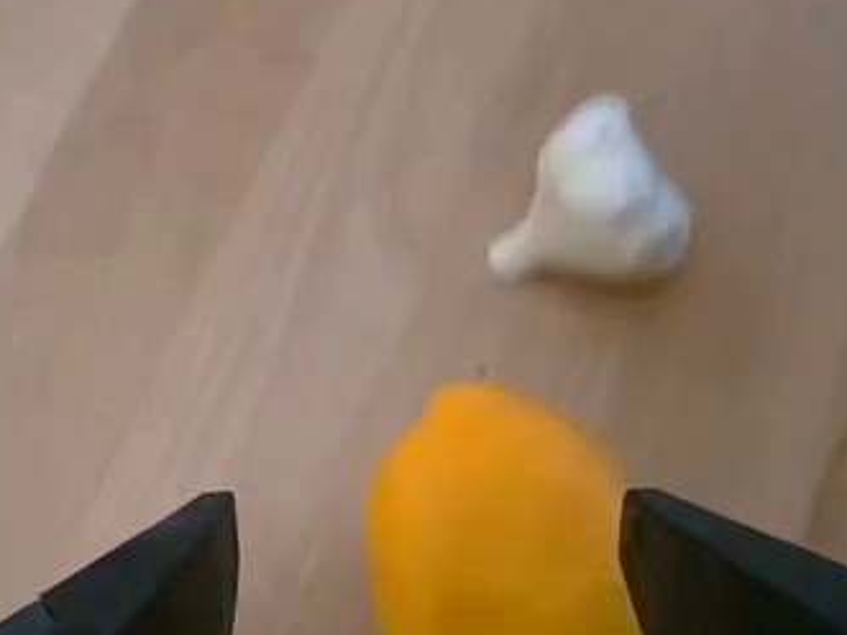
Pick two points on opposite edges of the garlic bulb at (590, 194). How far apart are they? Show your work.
Actual size ≈ 3.6 cm
Opposite edges: (588, 277), (593, 95)
Size in pixels = √((593 − 588)² + (277 − 95)²) = 182 px
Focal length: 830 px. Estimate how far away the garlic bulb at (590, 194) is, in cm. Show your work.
Depth = focal length × actual size ÷ size in pixels = 830 × 3.6 ÷ 182 = 16.4 cm
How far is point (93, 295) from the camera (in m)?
0.189
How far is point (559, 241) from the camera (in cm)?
17.1
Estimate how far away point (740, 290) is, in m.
0.183
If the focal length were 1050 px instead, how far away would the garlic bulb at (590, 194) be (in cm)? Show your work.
Depth = focal length × actual size ÷ size in pixels = 1050 × 3.6 ÷ 182 = 20.8 cm
